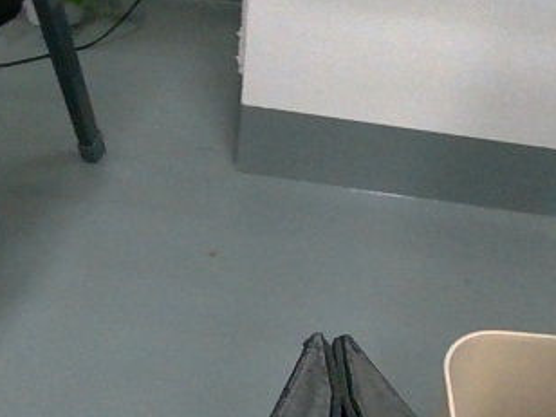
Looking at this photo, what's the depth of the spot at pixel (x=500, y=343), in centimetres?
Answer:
58.6 centimetres
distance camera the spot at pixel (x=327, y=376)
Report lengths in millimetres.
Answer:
88 millimetres
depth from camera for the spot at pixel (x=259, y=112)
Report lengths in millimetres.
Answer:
1160 millimetres
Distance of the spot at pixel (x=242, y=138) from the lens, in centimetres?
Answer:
118.8 centimetres
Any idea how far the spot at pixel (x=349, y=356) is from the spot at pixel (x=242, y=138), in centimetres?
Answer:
110.6 centimetres
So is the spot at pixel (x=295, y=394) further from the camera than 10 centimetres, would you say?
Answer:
No
